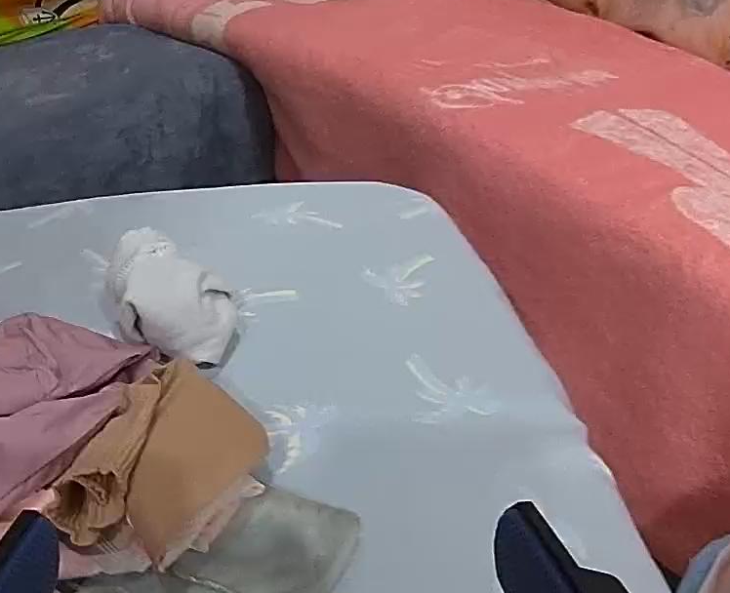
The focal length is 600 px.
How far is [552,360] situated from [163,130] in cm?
48.5

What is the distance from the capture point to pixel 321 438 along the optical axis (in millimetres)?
255

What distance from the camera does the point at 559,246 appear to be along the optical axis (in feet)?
1.359

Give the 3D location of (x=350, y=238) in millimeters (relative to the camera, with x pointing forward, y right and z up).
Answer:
(379, -8, 36)

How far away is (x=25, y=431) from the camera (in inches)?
7.49

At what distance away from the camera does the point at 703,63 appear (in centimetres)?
79.4

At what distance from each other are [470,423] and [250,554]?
11.9cm

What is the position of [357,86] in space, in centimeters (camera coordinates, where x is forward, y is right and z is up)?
(54.0, -0.3, 19.5)

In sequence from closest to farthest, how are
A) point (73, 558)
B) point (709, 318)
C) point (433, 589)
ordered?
point (73, 558), point (433, 589), point (709, 318)

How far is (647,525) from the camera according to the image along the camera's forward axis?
1.306 feet

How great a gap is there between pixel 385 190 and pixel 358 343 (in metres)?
0.171

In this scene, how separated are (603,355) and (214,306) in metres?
0.277

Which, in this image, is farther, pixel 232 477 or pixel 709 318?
pixel 709 318

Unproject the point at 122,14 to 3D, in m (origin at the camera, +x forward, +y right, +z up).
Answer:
(0.847, -0.372, 0.469)

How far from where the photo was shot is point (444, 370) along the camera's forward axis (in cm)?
29.6

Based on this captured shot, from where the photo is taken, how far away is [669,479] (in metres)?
0.379

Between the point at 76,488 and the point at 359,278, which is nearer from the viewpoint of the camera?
the point at 76,488

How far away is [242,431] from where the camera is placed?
21.0 centimetres

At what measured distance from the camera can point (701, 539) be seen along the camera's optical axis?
0.367m

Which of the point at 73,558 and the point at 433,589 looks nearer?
the point at 73,558

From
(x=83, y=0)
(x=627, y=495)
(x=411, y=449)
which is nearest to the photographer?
(x=411, y=449)

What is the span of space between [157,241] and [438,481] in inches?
6.67

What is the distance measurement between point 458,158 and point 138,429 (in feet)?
1.138
